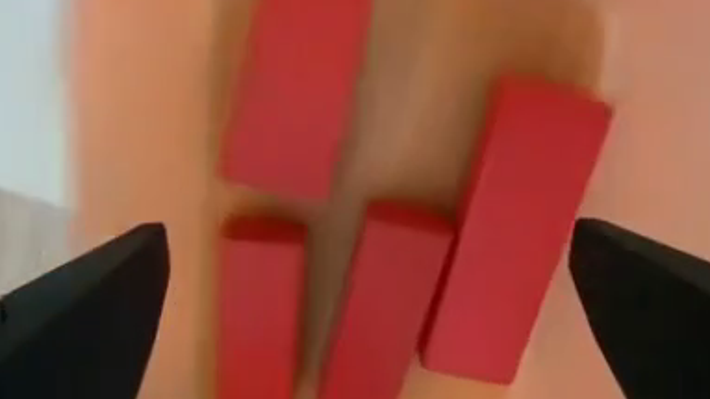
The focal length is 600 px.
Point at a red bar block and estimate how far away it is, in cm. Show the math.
Pixel: (405, 244)
Opposite edges: (341, 306), (419, 331)
Apparent size = √((419 - 341)² + (331 - 306)²) = 82 px
Actual size ≈ 2.4 cm
Depth = focal length · actual size / apparent size = 600 · 2.4 / 82 = 17.6 cm
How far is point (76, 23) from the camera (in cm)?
16.6
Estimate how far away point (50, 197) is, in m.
0.185
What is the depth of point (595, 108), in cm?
14.6
